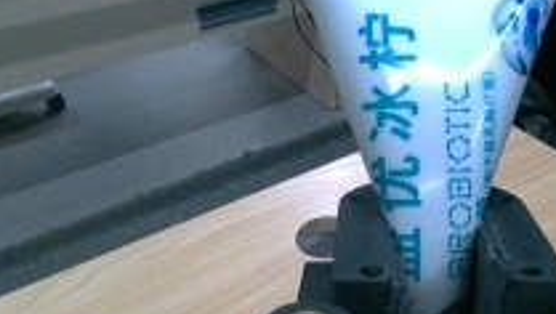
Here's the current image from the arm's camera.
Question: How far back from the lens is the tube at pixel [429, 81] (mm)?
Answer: 78

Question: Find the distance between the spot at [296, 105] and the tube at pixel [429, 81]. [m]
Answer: 1.682

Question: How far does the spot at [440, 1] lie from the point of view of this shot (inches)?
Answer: 3.0

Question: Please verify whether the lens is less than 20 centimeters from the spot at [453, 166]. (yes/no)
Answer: yes

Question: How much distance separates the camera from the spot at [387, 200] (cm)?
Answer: 8.6

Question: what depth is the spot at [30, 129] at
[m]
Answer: 1.756

